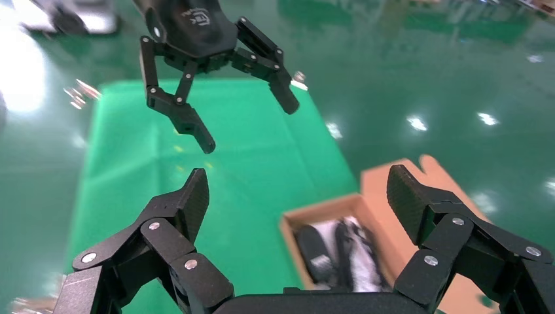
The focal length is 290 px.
The camera sees the point at column 234, row 218 at a depth of 576 millimeters.
Of the point at column 31, row 271 and the point at column 372, row 121, the camera is closer to the point at column 31, row 271.
The camera sees the point at column 162, row 140 at a depth of 683 millimeters.
Relative to the camera, the point at column 153, row 142 sits at a depth of 674 millimeters.
